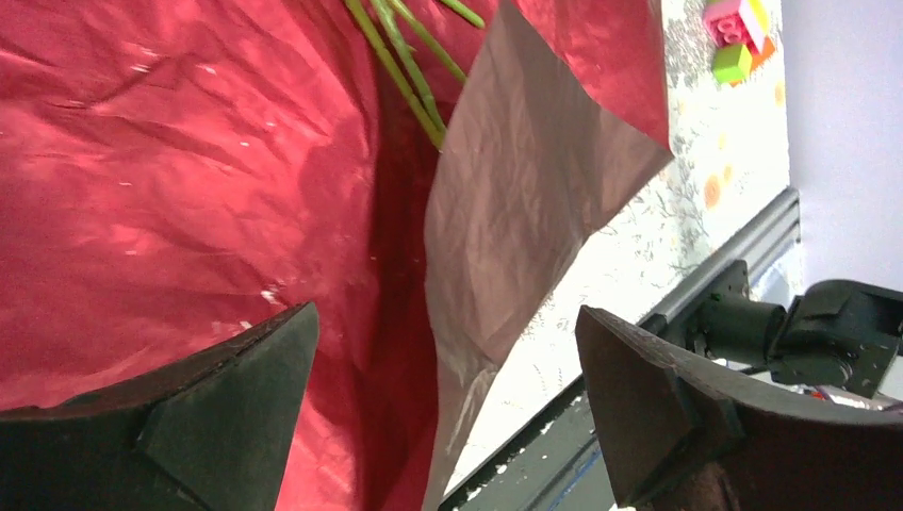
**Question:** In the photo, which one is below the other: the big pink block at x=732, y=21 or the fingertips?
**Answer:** The fingertips

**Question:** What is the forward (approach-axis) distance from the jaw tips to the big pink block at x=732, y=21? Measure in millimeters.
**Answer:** About 361 mm

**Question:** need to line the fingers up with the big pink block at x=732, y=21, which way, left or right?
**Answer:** Right

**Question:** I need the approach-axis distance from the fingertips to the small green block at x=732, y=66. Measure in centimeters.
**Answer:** About 34.5 cm

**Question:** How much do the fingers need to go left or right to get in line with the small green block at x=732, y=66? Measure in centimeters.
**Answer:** 27.1 cm to the right

